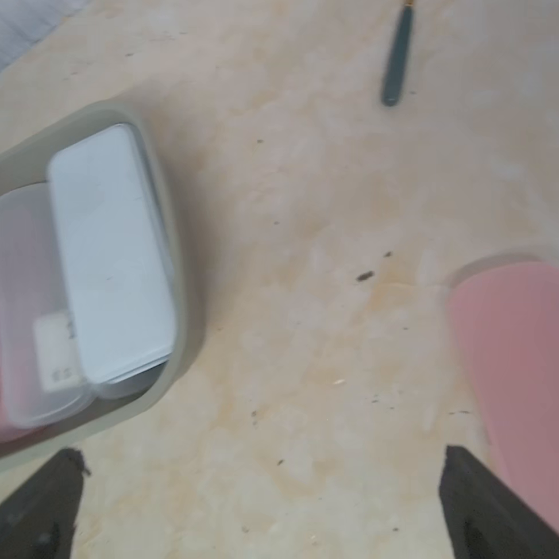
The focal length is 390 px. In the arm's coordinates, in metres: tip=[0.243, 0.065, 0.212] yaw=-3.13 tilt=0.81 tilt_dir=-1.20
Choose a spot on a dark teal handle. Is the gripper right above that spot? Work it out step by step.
Dark teal handle: pixel (398, 54)
Where the gripper would land: (362, 388)
Error right in the picture ≈ 0.046 m
Error up in the picture ≈ 0.244 m
Picture right, in the arm's axes = (cos(yaw), sin(yaw)) = (cos(-3.13), sin(-3.13)) = (-1.000, -0.012)
Picture up, in the arm's axes = (-sin(yaw), cos(yaw)) = (0.012, -1.000)
Move = error right × picture right + error up × picture up = 0.046 × (-1.000, -0.012) + 0.244 × (0.012, -1.000) = (-0.043, -0.245) m
Target = tip + move = (0.243, 0.065) + (-0.043, -0.245) = (0.200, -0.180) m
Length of the move = √((-0.043)² + (-0.245)²) = 0.249 m
Lined up (within 0.02 m)? 0.249 ≥ 0.02, so no
